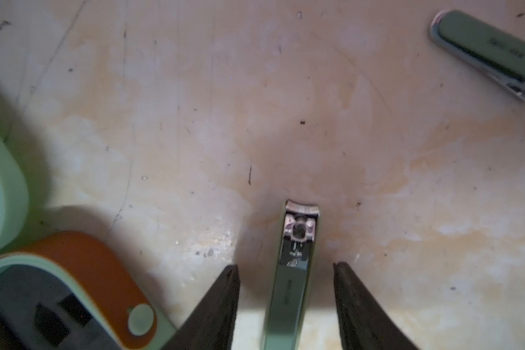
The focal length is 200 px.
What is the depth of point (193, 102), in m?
0.093
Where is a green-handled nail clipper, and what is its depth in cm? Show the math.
Pixel: (294, 289)
Edges: (274, 274), (309, 280)
Size in pixels = sqrt((309 - 274)^2 + (280 - 274)^2) = 36 px
True size ≈ 1.7 cm
Depth = focal length * true size / size in pixels = 200 * 1.7 / 36 = 9.4 cm
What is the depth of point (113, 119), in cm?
9.4
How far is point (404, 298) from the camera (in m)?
0.105
